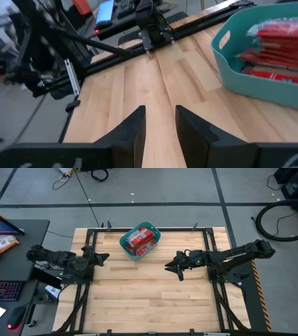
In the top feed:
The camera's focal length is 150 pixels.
Operator: left or right for the bags at x=274, y=46
(A) right
(B) left
Robot: A
Operator: How far to go forward till I'm level with the bags at x=274, y=46?
(A) 81 cm
(B) 19 cm
(C) 39 cm
(D) 9 cm
Robot: B
